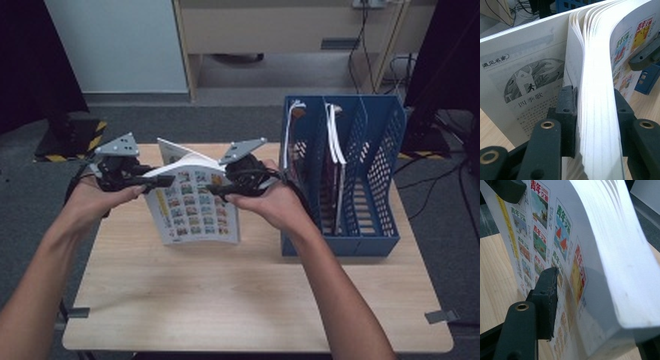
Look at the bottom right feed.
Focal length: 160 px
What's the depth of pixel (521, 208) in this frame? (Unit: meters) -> 0.138 meters.
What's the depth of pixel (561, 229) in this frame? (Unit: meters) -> 0.100 meters.
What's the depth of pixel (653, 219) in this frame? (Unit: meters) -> 1.523 meters.
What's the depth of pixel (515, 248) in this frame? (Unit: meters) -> 0.206 meters.
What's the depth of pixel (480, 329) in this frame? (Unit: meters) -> 0.275 meters.
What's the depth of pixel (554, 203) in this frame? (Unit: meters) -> 0.097 meters.
